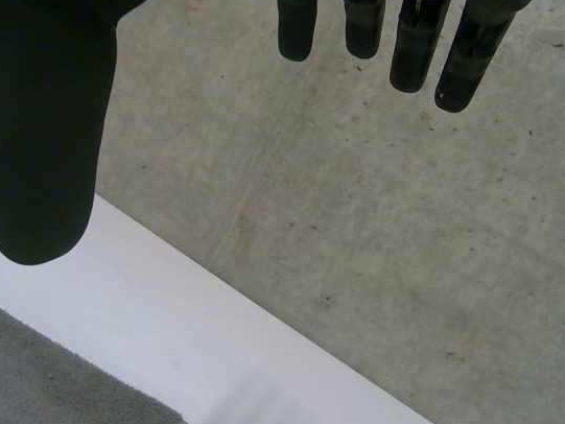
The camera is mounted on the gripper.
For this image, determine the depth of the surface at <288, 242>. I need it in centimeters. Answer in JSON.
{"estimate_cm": 70.1}

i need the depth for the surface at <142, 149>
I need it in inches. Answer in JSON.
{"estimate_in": 30.9}

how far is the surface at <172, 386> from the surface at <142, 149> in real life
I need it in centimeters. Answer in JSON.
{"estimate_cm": 47.7}

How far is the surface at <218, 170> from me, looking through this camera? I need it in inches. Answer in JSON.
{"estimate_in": 28.9}

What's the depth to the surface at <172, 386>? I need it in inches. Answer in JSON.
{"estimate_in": 17.9}

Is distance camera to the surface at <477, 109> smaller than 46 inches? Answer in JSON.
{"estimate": true}

